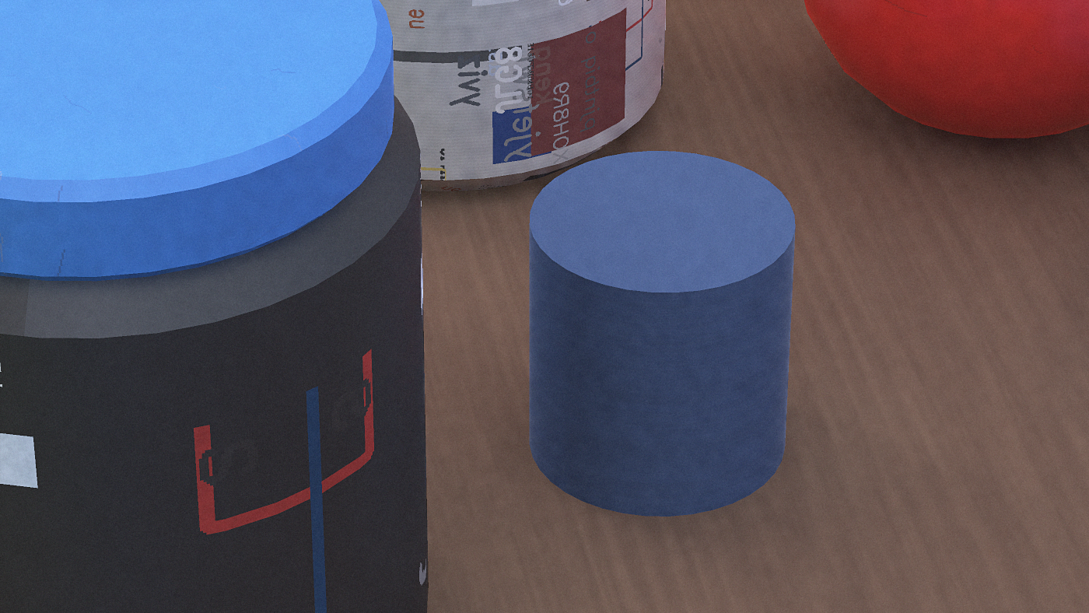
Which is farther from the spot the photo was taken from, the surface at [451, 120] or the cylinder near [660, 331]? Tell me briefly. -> The surface at [451, 120] is farther.
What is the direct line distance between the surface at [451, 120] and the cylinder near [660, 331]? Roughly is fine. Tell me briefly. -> ~96 millimeters
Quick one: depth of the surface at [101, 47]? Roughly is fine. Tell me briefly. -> I'd estimate 487 millimeters.
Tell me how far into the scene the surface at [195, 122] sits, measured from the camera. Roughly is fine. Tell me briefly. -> Estimated at 471 millimeters.
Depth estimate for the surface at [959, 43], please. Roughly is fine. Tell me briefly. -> The surface at [959, 43] sits about 627 millimeters away.
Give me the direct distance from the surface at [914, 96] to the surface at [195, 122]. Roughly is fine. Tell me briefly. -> I get 203 millimeters.
